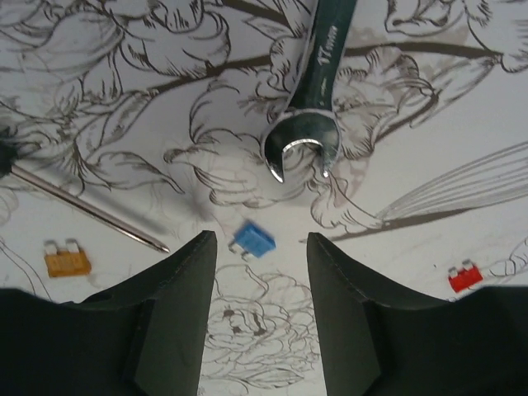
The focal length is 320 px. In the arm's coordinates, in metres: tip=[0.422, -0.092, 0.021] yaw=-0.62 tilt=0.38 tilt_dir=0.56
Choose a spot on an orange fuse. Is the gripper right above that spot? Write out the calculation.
Orange fuse: pixel (68, 260)
Where the gripper would land: (247, 221)
Gap right in the image ≈ -0.089 m
Gap up in the image ≈ -0.015 m
Image right, in the arm's axes = (cos(yaw), sin(yaw)) = (cos(-0.62), sin(-0.62)) = (0.814, -0.581)
Image up, in the arm's axes = (-sin(yaw), cos(yaw)) = (0.581, 0.814)
Move = gap right · image right + gap up · image up = -0.089 · (0.814, -0.581) + (-0.015) · (0.581, 0.814) = (-0.081, 0.039) m
Goal = tip + move = (0.422, -0.092) + (-0.081, 0.039) = (0.341, -0.053) m
Distance to move = √((-0.081)² + 0.039²) = 0.090 m
Lined up (within 0.02 m)? 0.090 ≥ 0.02, so no
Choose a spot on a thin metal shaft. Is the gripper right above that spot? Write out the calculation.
Thin metal shaft: pixel (91, 211)
Where the gripper would land: (247, 221)
Gap right in the image ≈ -0.069 m
Gap up in the image ≈ 0.016 m
Image right, in the arm's axes = (cos(yaw), sin(yaw)) = (cos(-0.62), sin(-0.62)) = (0.814, -0.581)
Image up, in the arm's axes = (-sin(yaw), cos(yaw)) = (0.581, 0.814)
Move = gap right · image right + gap up · image up = -0.069 · (0.814, -0.581) + 0.016 · (0.581, 0.814) = (-0.047, 0.053) m
Goal = tip + move = (0.422, -0.092) + (-0.047, 0.053) = (0.375, -0.039) m
Distance to move = √((-0.047)² + 0.053²) = 0.071 m
Lined up (within 0.02 m)? 0.071 ≥ 0.02, so no
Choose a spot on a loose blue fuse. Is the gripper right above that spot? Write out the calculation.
Loose blue fuse: pixel (252, 238)
Where the gripper would land: (247, 221)
Gap right in the image ≈ 0.001 m
Gap up in the image ≈ -0.009 m
Image right, in the arm's axes = (cos(yaw), sin(yaw)) = (cos(-0.62), sin(-0.62)) = (0.814, -0.581)
Image up, in the arm's axes = (-sin(yaw), cos(yaw)) = (0.581, 0.814)
Move = gap right · image right + gap up · image up = 0.001 · (0.814, -0.581) + (-0.009) · (0.581, 0.814) = (-0.004, -0.008) m
Goal = tip + move = (0.422, -0.092) + (-0.004, -0.008) = (0.418, -0.100) m
Distance to move = √((-0.004)² + (-0.008)²) = 0.009 m
Lined up (within 0.02 m)? 0.009 < 0.02, so yes
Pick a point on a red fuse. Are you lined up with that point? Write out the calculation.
Red fuse: pixel (464, 278)
Where the gripper would land: (247, 221)
Gap right in the image ≈ 0.136 m
Gap up in the image ≈ -0.056 m
Image right, in the arm's axes = (cos(yaw), sin(yaw)) = (cos(-0.62), sin(-0.62)) = (0.814, -0.581)
Image up, in the arm's axes = (-sin(yaw), cos(yaw)) = (0.581, 0.814)
Move = gap right · image right + gap up · image up = 0.136 · (0.814, -0.581) + (-0.056) · (0.581, 0.814) = (0.078, -0.125) m
Goal = tip + move = (0.422, -0.092) + (0.078, -0.125) = (0.500, -0.217) m
Distance to move = √(0.078² + (-0.125)²) = 0.147 m
Lined up (within 0.02 m)? 0.147 ≥ 0.02, so no
